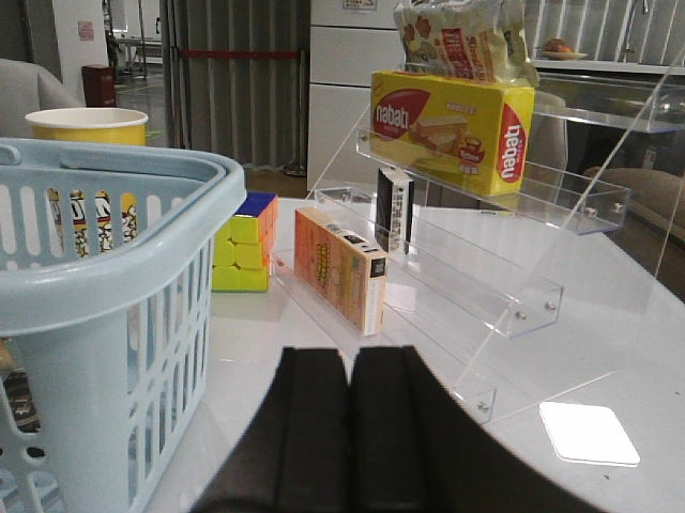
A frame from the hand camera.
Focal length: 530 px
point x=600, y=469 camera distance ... 37 centimeters
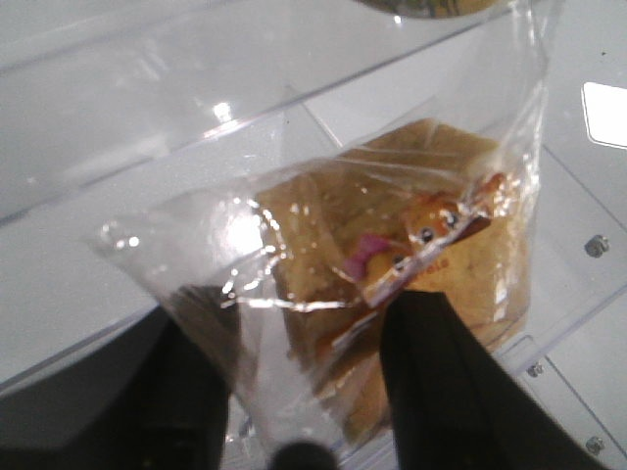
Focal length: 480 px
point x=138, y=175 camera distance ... 32 centimeters
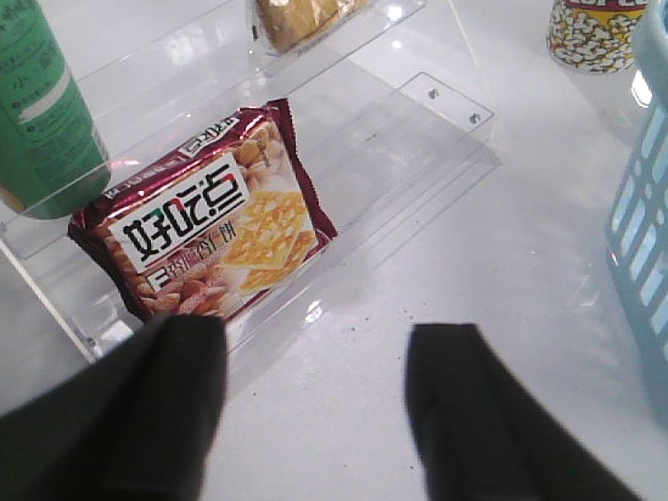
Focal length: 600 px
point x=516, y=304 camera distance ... 42 centimeters
